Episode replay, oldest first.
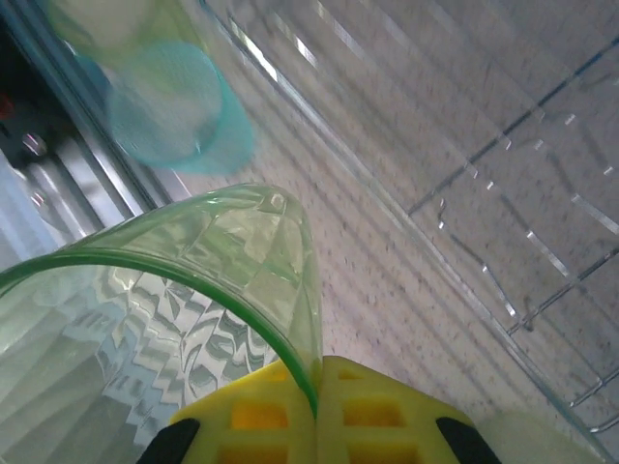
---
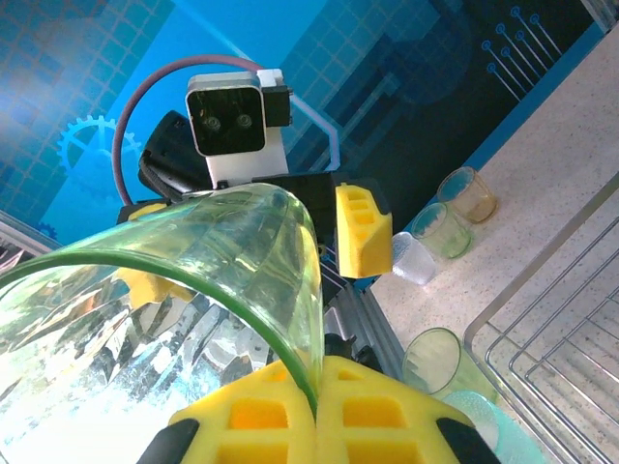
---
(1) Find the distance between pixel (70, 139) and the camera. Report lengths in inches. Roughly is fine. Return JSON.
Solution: {"estimate_in": 27}
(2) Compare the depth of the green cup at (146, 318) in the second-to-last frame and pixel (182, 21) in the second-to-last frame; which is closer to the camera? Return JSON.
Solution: {"estimate": "green cup at (146, 318) in the second-to-last frame"}
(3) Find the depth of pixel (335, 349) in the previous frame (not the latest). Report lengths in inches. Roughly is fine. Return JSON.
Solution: {"estimate_in": 12}
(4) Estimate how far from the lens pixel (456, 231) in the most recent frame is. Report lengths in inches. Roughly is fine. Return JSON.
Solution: {"estimate_in": 25}
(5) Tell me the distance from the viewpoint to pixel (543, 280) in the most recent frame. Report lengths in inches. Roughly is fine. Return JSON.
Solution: {"estimate_in": 19}
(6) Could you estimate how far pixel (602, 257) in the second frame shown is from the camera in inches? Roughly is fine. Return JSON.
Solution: {"estimate_in": 17}
